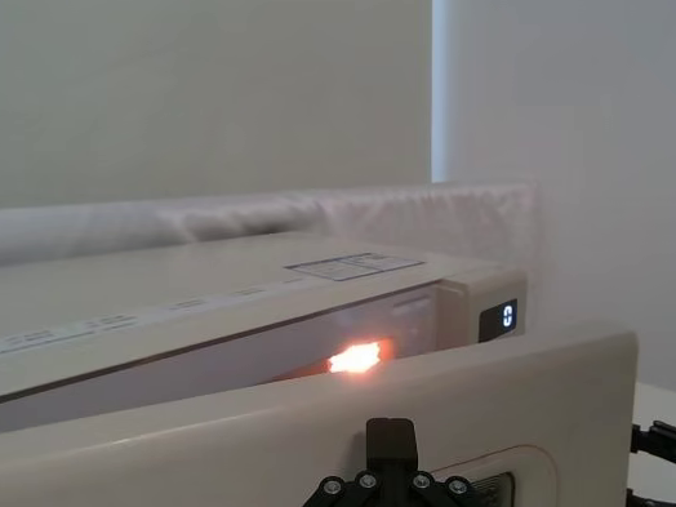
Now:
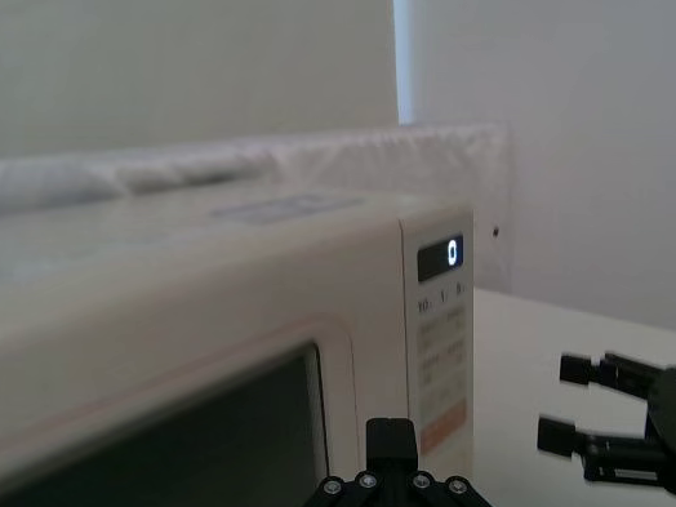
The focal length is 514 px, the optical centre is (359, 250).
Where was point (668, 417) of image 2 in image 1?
out of view
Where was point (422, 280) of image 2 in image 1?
[482, 341]
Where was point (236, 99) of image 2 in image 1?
[286, 152]
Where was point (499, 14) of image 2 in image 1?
[534, 82]
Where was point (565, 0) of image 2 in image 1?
[598, 73]
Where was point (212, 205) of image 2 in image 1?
[280, 258]
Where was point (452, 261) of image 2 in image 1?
[507, 322]
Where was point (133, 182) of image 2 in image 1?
[197, 229]
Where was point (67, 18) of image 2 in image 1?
[145, 75]
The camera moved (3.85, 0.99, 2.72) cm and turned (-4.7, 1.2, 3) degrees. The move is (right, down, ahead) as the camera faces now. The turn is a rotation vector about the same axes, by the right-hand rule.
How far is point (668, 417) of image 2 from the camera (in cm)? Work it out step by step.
Match in image 1: out of view, so can't triangulate
Depth ≈ 25.8 cm
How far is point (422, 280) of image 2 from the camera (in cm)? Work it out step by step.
Match in image 1: (482, 341)
Lens distortion: small
With the camera's turn undone = (482, 341) rotated by (4.7, -1.2, -3) degrees = (473, 292)
Disparity in x = 473 - 422 = 51 px
Pixels from centre = 473 - 359 = 114 px
Depth = (focal length × move right - pixels from centre × move ahead) / disparity = (514 × 3.85 - 114 × 2.72) / 51 = (1978.9 - 310.08) / 51 = 1668.82 / 51 = 32.7 cm
